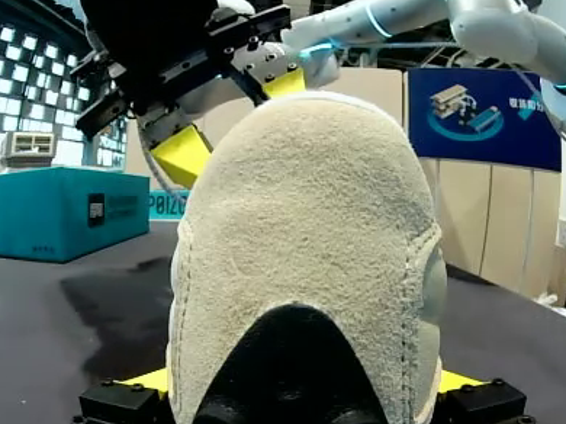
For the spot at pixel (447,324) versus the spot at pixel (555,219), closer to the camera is the spot at pixel (447,324).
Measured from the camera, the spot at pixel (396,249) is 0.063 m away.
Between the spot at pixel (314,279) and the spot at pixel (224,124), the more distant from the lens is the spot at pixel (224,124).
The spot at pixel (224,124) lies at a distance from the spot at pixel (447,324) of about 2.387 m.
